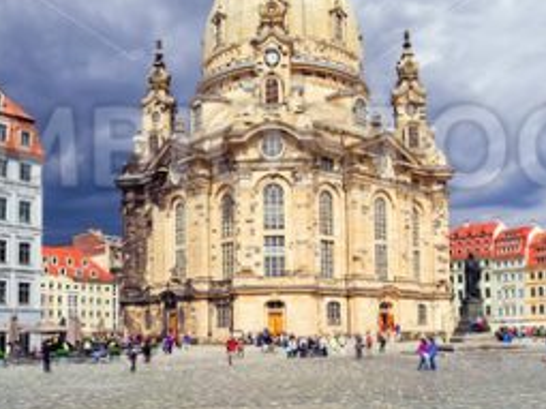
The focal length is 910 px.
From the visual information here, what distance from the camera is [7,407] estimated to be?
2296cm

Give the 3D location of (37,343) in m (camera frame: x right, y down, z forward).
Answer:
(-18.19, 10.68, 70.54)

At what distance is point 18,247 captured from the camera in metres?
65.3

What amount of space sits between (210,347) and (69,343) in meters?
15.2

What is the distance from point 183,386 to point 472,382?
963 centimetres

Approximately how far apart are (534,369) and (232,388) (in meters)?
15.2

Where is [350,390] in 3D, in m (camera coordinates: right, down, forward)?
(2.28, 5.50, 27.43)

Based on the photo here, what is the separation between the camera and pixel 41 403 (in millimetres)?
24250

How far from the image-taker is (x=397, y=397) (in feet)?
81.3

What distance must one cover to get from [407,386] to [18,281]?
4241cm

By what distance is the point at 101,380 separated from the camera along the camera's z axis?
35.2 m

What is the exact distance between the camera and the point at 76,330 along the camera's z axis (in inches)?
2491

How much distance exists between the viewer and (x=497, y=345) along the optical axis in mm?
66310

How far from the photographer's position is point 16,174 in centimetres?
6538

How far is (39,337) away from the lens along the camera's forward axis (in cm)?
7240

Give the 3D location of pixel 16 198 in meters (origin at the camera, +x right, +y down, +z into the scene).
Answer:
(-18.52, -0.49, 65.18)
